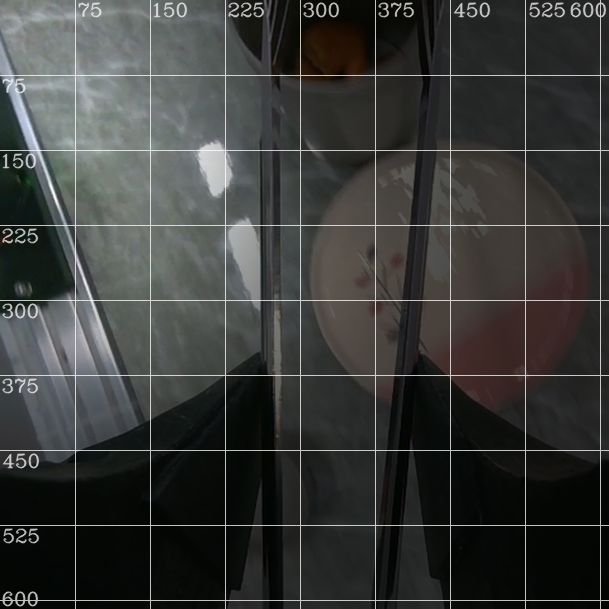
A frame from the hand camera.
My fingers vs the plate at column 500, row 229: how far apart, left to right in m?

Right by 0.114 m

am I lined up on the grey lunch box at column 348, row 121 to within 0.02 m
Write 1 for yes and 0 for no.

0

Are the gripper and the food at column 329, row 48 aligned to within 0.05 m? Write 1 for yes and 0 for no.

1

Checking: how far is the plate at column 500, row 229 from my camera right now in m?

0.384 m

